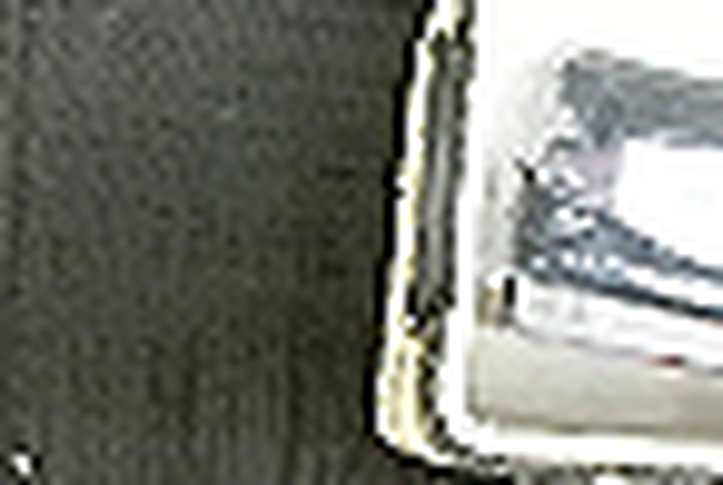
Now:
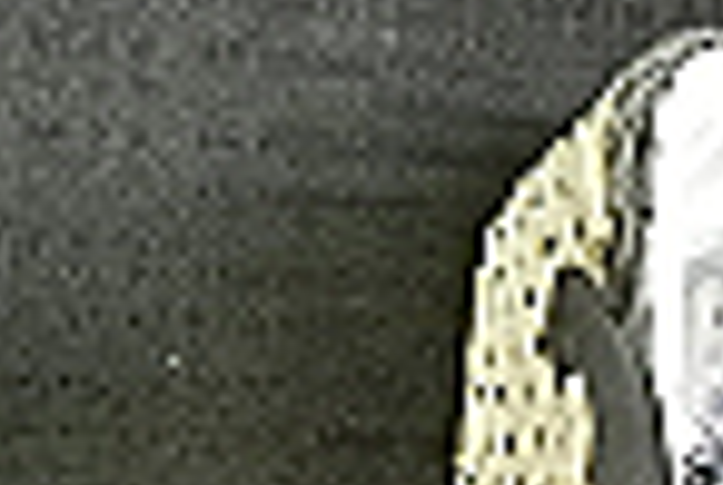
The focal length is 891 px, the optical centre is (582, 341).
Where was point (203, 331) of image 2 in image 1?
[246, 99]
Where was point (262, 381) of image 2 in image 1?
[281, 131]
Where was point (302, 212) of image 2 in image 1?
[305, 30]
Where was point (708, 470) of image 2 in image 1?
[539, 176]
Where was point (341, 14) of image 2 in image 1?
out of view
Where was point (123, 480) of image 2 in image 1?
[200, 181]
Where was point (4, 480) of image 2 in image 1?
[133, 175]
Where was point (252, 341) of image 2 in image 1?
[275, 107]
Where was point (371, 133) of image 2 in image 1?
out of view
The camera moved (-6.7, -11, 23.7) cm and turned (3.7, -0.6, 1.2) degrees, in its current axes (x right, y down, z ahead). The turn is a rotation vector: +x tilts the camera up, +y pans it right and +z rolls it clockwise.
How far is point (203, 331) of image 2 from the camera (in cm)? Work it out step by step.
Same point in image 1: (246, 99)
Lens distortion: small
Without the rotation = (246, 99) rotated by (-3.7, 0.6, -1.2) degrees = (257, 167)
Parallax in y = 167 - 331 = -164 px
Pixels from centre = 167 - 341 = -174 px
Depth = (focal length * move down - pixels from centre * move ahead) / parallax = (891 * (-11) - (-174) * 23.7) / (-164) = (-9801 - (-4123.8)) / (-164) = -5677.2 / (-164) = 34.6 cm
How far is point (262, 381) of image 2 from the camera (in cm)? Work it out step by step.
Same point in image 1: (281, 131)
Lens distortion: small
Without the rotation = (281, 131) rotated by (-3.7, 0.6, -1.2) degrees = (291, 198)
Parallax in y = 198 - 381 = -183 px
Pixels from centre = 198 - 341 = -143 px
Depth = (focal length * move down - pixels from centre * move ahead) / parallax = (891 * (-11) - (-143) * 23.7) / (-183) = (-9801 - (-3389.1)) / (-183) = -6411.9 / (-183) = 35.0 cm
